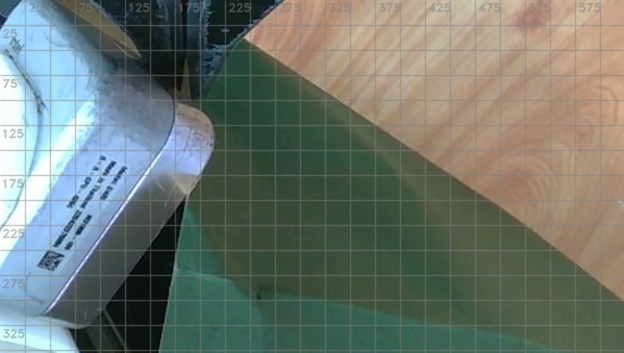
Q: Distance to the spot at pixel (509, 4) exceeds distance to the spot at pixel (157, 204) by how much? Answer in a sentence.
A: The front-to-back separation from the spot at pixel (157, 204) back to the spot at pixel (509, 4) is 23 cm.
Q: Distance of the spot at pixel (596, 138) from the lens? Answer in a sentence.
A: Judging by eye, the spot at pixel (596, 138) is 33 cm from the camera.
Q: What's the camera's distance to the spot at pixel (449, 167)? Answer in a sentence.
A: The z-distance from the camera to the spot at pixel (449, 167) is 34 cm.
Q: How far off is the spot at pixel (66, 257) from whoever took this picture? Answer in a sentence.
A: The z-distance from the camera to the spot at pixel (66, 257) is 10 cm.
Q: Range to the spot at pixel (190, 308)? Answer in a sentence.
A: From where the picture was taken, the spot at pixel (190, 308) is about 9 cm away.
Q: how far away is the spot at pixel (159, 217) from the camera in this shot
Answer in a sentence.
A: In this image, the depth of the spot at pixel (159, 217) is roughly 10 cm.
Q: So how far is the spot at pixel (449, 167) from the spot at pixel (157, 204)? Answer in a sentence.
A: The actual distance between the spot at pixel (449, 167) and the spot at pixel (157, 204) is close to 26 cm.
